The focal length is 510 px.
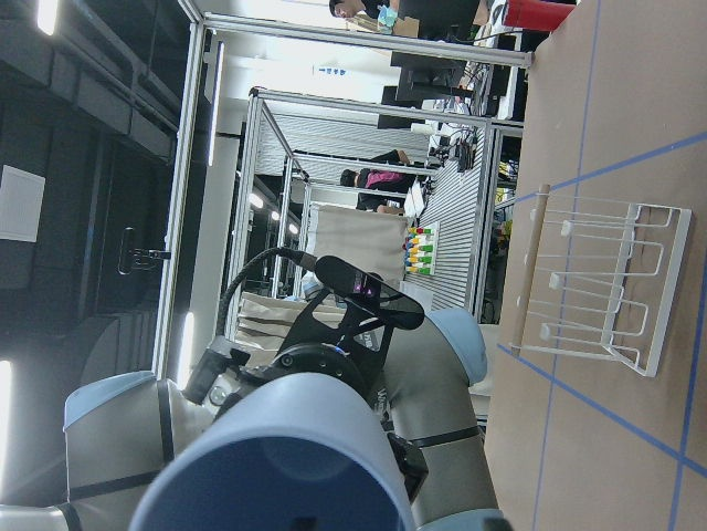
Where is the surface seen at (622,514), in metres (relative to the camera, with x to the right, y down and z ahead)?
(0.381, 0.356, 0.719)

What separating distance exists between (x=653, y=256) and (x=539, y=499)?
556 millimetres

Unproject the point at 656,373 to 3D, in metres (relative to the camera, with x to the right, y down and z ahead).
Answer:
(0.406, 0.147, 0.681)

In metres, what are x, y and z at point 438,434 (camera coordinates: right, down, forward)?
(0.070, 0.142, 0.424)

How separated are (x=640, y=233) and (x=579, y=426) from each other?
1.141 ft

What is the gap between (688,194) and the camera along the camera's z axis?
0.656 m

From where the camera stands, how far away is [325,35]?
133.8cm

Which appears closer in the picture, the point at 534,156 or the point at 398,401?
the point at 398,401

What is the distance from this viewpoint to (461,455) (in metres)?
0.417

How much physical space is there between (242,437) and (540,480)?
1.018m

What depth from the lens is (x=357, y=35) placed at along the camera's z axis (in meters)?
1.338

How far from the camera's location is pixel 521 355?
3.955 ft

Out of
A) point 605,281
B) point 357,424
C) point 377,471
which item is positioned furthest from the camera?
point 605,281

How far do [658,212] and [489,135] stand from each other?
1280 mm

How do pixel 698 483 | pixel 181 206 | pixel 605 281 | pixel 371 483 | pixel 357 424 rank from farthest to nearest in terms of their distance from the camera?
pixel 181 206 → pixel 605 281 → pixel 698 483 → pixel 371 483 → pixel 357 424

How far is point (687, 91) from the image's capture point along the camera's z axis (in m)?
0.684

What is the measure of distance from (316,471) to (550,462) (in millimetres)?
888

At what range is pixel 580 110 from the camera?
1.031 meters

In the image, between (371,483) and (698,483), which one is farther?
(698,483)

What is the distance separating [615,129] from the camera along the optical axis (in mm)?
872

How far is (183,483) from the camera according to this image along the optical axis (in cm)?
17.6

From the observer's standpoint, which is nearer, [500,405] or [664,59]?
[664,59]

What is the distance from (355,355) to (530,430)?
2.809 feet
